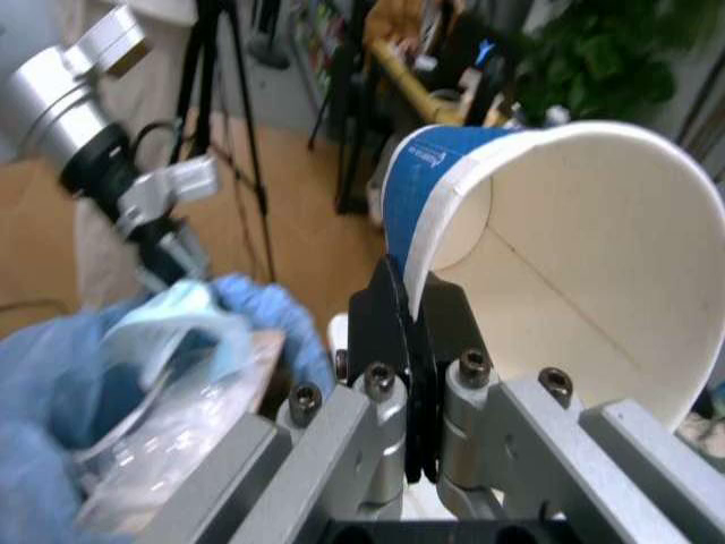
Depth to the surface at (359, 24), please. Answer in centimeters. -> The camera is 189.1 centimeters from the surface at (359, 24).
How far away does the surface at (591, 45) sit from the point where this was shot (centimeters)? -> Estimated at 206.2 centimeters.
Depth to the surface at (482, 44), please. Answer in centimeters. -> The surface at (482, 44) sits about 140.7 centimeters away.
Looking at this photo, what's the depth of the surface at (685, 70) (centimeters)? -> Depth: 206.3 centimeters.
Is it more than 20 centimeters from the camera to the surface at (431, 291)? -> No
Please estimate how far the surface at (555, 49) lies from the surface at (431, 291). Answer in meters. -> That's roughly 2.635 meters.
